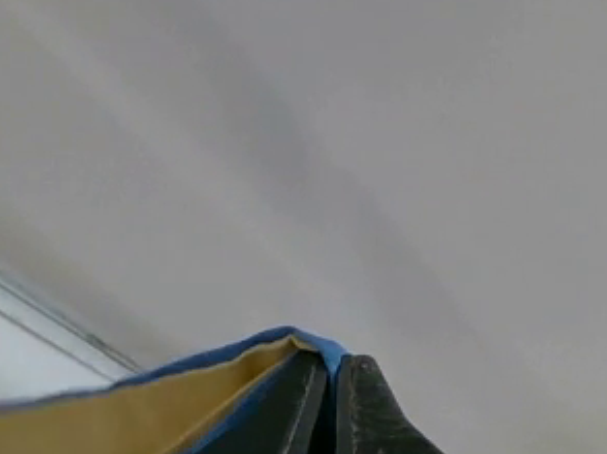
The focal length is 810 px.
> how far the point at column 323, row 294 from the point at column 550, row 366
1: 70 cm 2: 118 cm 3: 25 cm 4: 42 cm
3
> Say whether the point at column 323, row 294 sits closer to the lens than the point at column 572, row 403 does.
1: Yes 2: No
1
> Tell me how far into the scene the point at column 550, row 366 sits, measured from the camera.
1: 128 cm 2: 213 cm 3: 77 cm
3
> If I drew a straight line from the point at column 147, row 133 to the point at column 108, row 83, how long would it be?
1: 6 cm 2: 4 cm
2
